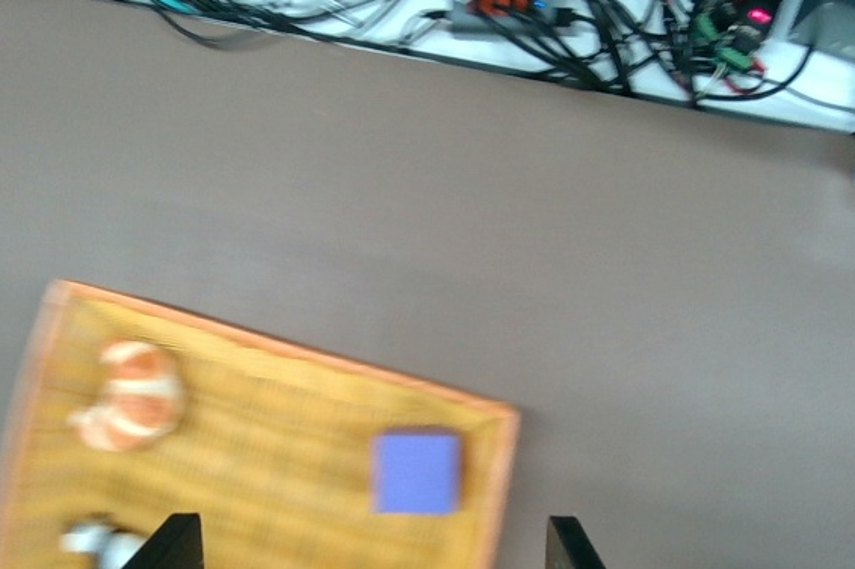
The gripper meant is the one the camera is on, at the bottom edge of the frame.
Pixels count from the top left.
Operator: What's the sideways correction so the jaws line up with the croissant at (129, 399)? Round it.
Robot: About 23 centimeters to the left, I think.
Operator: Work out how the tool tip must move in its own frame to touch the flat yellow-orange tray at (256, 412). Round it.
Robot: Move the gripper 13 centimeters to the left, 5 centimeters down and 36 centimeters forward.
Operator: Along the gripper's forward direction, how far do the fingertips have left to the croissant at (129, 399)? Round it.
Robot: About 32 centimeters.
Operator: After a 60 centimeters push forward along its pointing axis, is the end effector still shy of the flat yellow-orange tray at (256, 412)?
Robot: Nope.
